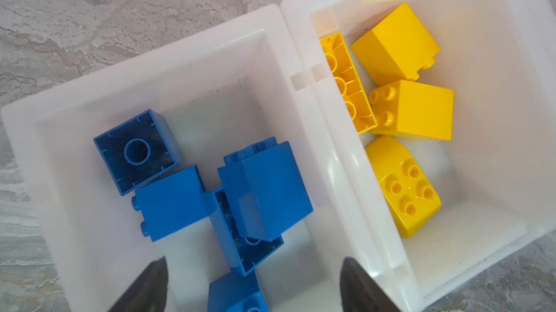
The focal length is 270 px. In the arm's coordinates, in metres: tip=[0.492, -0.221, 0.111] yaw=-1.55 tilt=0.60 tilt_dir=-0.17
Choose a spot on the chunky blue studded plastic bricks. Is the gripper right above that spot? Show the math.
Chunky blue studded plastic bricks: at (263, 191)
Spot straight below the gripper: (238, 230)
Error right in the image ≈ 0.011 m
Error up in the image ≈ 0.022 m
Image right, in the arm's axes = (cos(yaw), sin(yaw)) = (cos(-1.55), sin(-1.55)) = (0.021, -1.000)
Image up, in the arm's axes = (-sin(yaw), cos(yaw)) = (1.000, 0.021)
Move = error right * image right + error up * image up = 0.011 * (0.021, -1.000) + 0.022 * (1.000, 0.021) = (0.022, -0.011) m
Target = tip + move = (0.492, -0.221) + (0.022, -0.011) = (0.514, -0.232) m
Distance to move = sqrt(0.022^2 + (-0.011)^2) = 0.025 m
Lined up (within 0.02 m)? 0.025 >= 0.02, so no
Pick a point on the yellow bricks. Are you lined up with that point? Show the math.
Yellow bricks: at (410, 107)
Spot straight below the gripper: (238, 230)
Error right in the image ≈ 0.110 m
Error up in the image ≈ 0.066 m
Image right, in the arm's axes = (cos(yaw), sin(yaw)) = (cos(-1.55), sin(-1.55)) = (0.021, -1.000)
Image up, in the arm's axes = (-sin(yaw), cos(yaw)) = (1.000, 0.021)
Move = error right * image right + error up * image up = 0.110 * (0.021, -1.000) + 0.066 * (1.000, 0.021) = (0.068, -0.109) m
Target = tip + move = (0.492, -0.221) + (0.068, -0.109) = (0.560, -0.330) m
Distance to move = sqrt(0.068^2 + (-0.109)^2) = 0.128 m
Lined up (within 0.02 m)? 0.128 >= 0.02, so no
